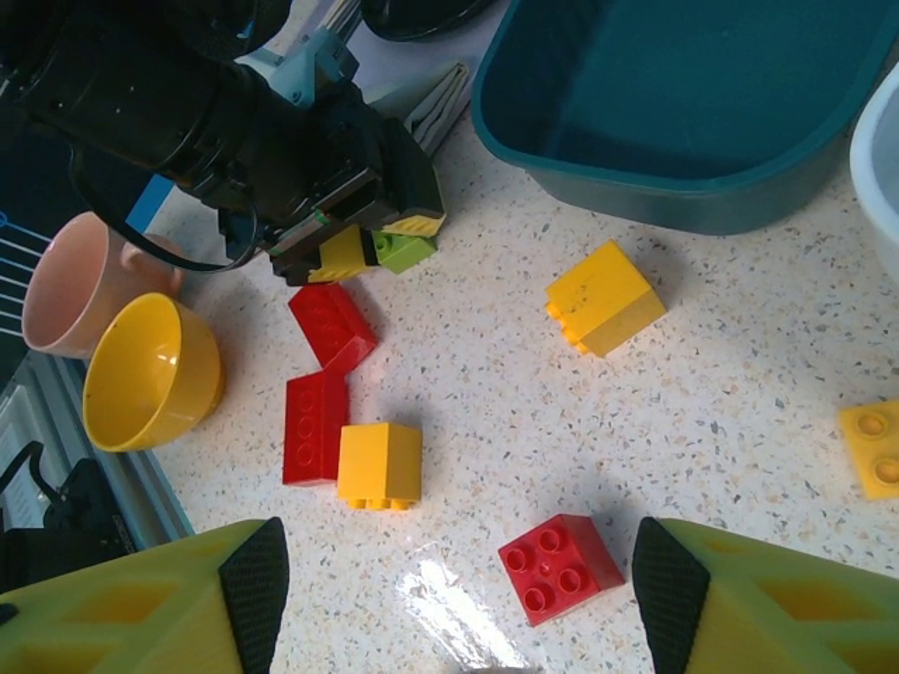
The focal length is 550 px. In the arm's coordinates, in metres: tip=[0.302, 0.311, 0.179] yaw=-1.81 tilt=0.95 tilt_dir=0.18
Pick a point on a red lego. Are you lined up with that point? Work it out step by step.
Red lego: pixel (561, 566)
Spot straight below the gripper: (657, 552)
Offset right in the picture ≈ -0.029 m
Offset up in the picture ≈ -0.005 m
Picture right, in the arm's axes = (cos(yaw), sin(yaw)) = (cos(-1.81), sin(-1.81)) = (-0.237, -0.972)
Picture up, in the arm's axes = (-sin(yaw), cos(yaw)) = (0.972, -0.237)
Move = offset right * picture right + offset up * picture up = -0.029 * (-0.237, -0.972) + (-0.005) * (0.972, -0.237) = (0.002, 0.029) m
New position = tip + move = (0.302, 0.311) + (0.002, 0.029) = (0.304, 0.340) m
Distance to move = sqrt(0.002^2 + 0.029^2) = 0.029 m
Lined up (within 0.02 m)? 0.029 >= 0.02, so no
